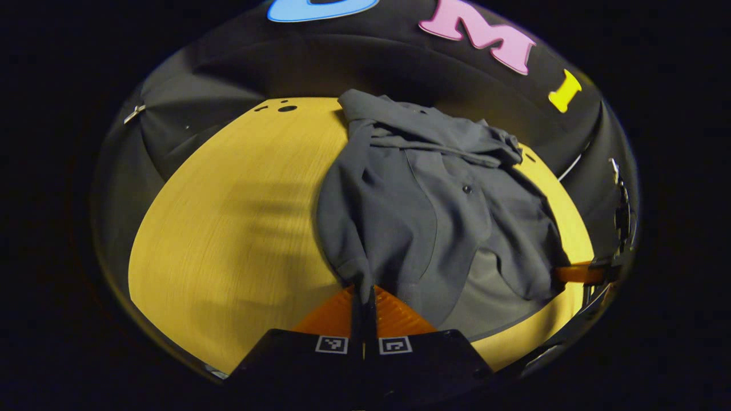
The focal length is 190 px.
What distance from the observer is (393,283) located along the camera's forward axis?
0.509ft

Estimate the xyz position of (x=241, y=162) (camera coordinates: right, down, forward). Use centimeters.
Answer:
(-21.2, -9.3, 25.3)

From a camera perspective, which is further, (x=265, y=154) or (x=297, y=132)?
(x=297, y=132)

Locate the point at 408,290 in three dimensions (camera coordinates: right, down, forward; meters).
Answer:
(0.039, 0.083, 0.149)

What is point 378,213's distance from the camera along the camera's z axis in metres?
0.197

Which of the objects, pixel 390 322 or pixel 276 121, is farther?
pixel 276 121

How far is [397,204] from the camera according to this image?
0.217 meters

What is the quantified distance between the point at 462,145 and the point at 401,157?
5.94 inches

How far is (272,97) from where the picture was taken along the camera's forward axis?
1.537 ft

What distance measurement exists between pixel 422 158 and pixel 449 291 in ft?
0.764

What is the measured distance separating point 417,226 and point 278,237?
6.07 inches

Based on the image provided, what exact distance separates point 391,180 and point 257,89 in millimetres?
609

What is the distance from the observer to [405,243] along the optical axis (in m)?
0.182

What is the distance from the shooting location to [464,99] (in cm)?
41.7

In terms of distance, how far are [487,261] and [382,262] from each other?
0.132 m

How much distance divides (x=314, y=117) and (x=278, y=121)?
90 mm

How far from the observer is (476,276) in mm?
167

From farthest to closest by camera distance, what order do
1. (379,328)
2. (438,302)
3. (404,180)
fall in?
(404,180), (438,302), (379,328)

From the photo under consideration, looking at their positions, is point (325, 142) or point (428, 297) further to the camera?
point (325, 142)

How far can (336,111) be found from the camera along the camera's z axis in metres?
0.401

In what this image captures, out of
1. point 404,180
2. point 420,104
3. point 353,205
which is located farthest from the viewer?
point 420,104

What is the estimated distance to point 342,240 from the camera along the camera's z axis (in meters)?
0.177

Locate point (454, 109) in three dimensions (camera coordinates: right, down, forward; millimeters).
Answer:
(298, -382, 470)
